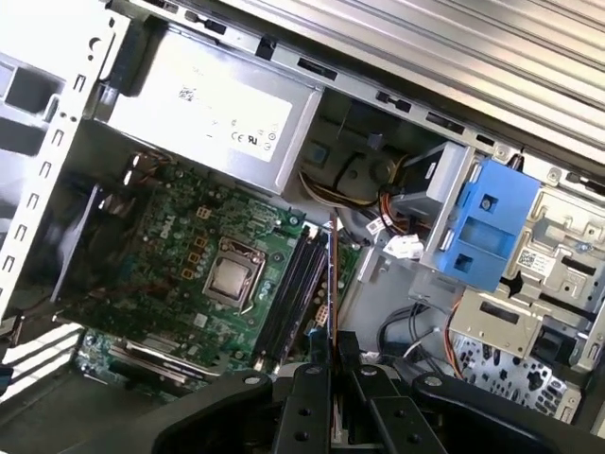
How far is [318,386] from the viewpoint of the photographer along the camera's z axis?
106 millimetres

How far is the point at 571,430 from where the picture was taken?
0.08 meters

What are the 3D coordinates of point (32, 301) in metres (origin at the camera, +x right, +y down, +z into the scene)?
(-0.202, 0.052, 0.275)

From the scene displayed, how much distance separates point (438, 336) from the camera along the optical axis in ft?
1.38

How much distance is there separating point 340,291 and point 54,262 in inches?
10.41

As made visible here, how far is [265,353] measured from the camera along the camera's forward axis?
0.40 meters

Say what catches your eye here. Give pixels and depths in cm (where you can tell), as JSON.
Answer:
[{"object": "green motherboard", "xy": [160, 247], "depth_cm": 40.0}, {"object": "ram", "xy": [331, 284]}, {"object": "silver processor", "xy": [231, 277], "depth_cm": 39.8}]

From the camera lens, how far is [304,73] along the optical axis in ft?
0.80

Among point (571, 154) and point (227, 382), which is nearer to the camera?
point (227, 382)

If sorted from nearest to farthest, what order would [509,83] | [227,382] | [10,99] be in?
[227,382] → [10,99] → [509,83]

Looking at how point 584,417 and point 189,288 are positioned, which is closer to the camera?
point 584,417

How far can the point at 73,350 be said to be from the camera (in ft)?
1.32

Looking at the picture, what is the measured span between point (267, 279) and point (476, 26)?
1.177 ft

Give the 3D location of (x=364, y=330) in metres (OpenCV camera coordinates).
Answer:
(0.069, 0.112, 0.422)

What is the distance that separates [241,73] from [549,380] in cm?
32.0

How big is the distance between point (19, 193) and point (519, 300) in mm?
491

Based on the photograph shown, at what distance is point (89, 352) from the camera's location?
40.4 cm

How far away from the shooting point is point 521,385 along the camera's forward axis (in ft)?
1.02
